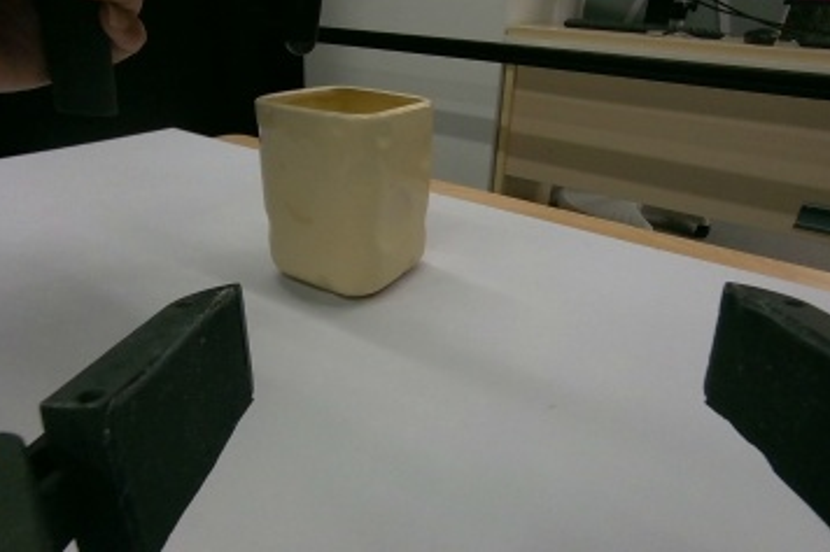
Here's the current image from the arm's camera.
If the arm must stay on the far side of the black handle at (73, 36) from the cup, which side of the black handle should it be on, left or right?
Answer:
left
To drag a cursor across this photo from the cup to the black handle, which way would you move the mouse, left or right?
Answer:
left
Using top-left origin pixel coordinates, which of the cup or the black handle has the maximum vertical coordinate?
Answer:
the cup
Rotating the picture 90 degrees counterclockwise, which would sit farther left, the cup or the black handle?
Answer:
the black handle
